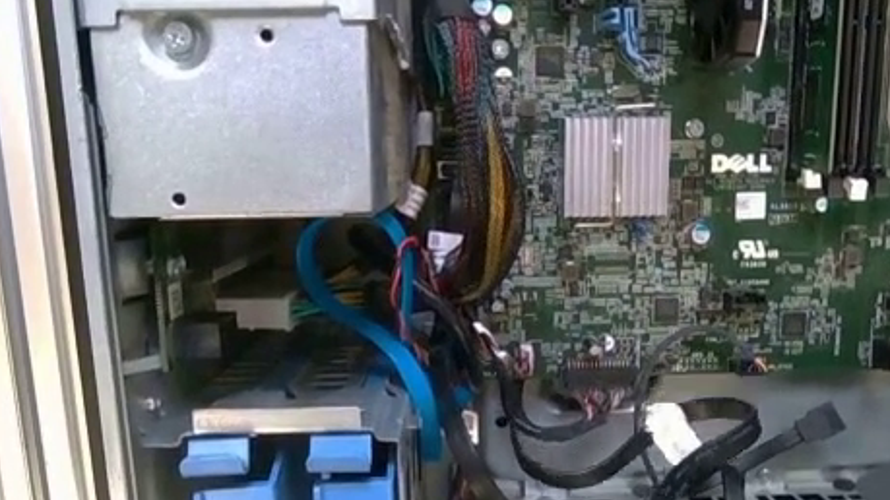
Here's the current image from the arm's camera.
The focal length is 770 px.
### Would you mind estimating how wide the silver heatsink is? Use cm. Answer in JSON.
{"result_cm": 4.2}

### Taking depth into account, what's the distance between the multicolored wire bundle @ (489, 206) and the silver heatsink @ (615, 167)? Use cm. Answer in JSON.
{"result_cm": 9.0}

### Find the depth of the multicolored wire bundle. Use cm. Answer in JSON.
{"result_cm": 24.6}

